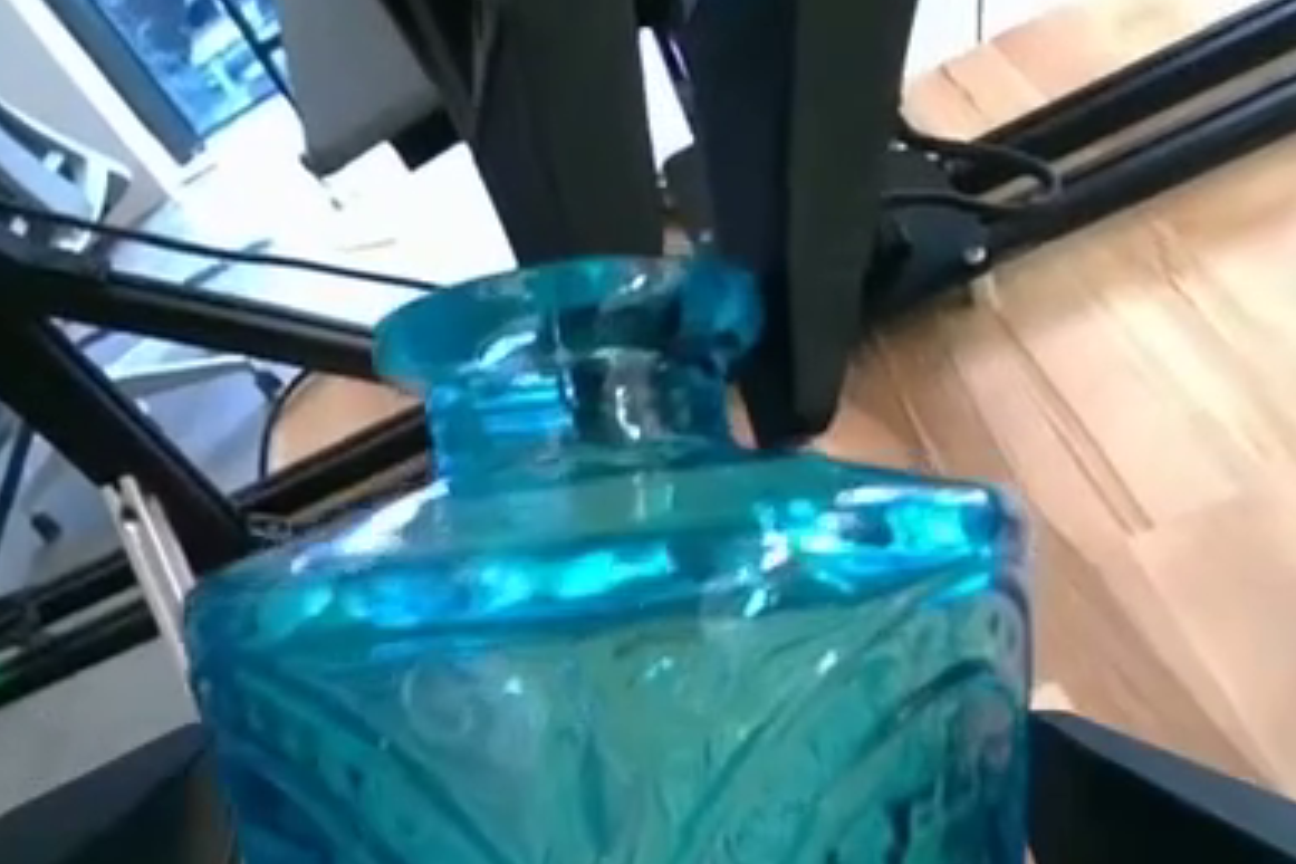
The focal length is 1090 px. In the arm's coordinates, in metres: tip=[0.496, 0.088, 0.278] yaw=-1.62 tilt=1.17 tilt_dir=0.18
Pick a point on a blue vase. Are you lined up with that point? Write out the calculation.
Blue vase: at (614, 698)
Going straight down, the gripper lands at: (632, 757)
Error right in the image ~ 0.014 m
Error up in the image ~ -0.022 m, after correcting for the viewing angle (in raw pixels, the point is above the landing spot)
Image right, in the arm's axes = (cos(yaw), sin(yaw)) = (cos(-1.62), sin(-1.62)) = (-0.049, -0.999)
Image up, in the arm's axes = (-sin(yaw), cos(yaw)) = (0.999, -0.049)
Move = error right * image right + error up * image up = 0.014 * (-0.049, -0.999) + (-0.022) * (0.999, -0.049) = (-0.023, -0.013) m
Goal = tip + move = (0.496, 0.088) + (-0.023, -0.013) = (0.473, 0.075) m
Distance to move = sqrt((-0.023)**2 + (-0.013)**2) = 0.026 m
Lined up (within 0.02 m)? 0.026 >= 0.02, so no
